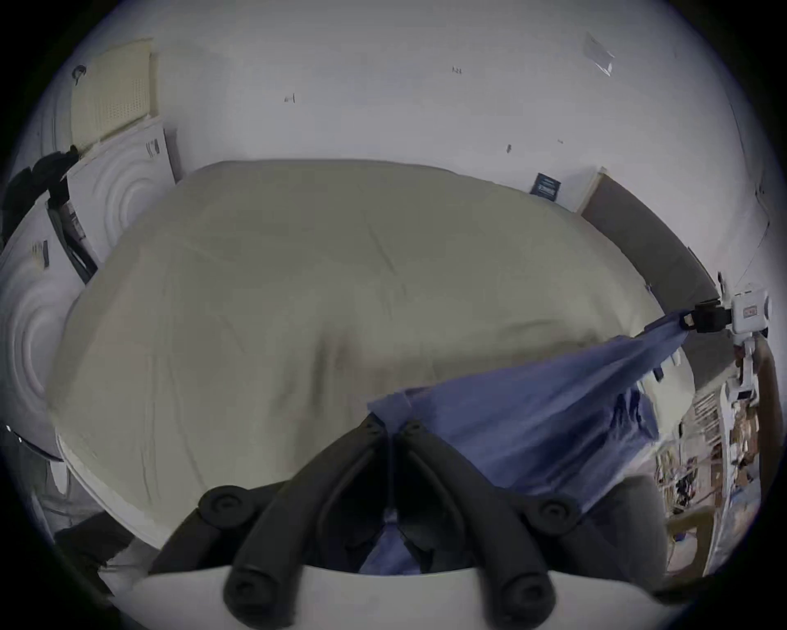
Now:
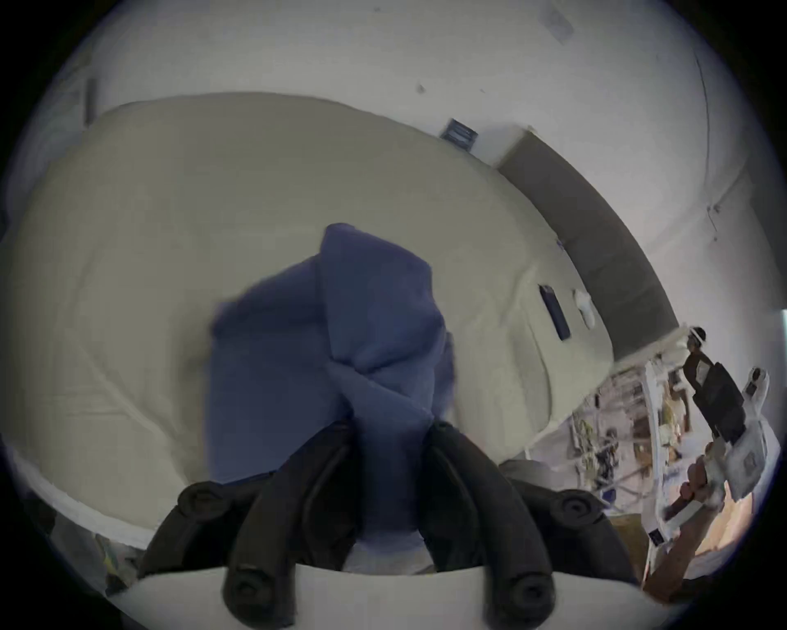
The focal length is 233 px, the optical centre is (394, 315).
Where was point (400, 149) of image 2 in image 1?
[520, 223]
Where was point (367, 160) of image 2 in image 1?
[511, 246]
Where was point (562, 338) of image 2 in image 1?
[658, 379]
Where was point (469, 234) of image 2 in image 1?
[593, 305]
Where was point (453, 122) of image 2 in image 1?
[540, 176]
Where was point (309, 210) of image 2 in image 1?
[507, 309]
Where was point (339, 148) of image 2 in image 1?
[487, 235]
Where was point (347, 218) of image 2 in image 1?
[530, 313]
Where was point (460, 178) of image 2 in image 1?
[568, 243]
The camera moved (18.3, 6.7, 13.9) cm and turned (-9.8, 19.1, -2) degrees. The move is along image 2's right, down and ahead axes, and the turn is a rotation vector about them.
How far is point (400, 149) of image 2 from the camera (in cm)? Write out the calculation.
In image 1: (520, 223)
Lens distortion: too large to triangulate
Estimated depth ≈ 55.5 cm
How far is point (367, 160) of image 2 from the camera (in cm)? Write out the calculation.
In image 1: (511, 246)
Lens distortion: too large to triangulate
Estimated depth ≈ 43.0 cm
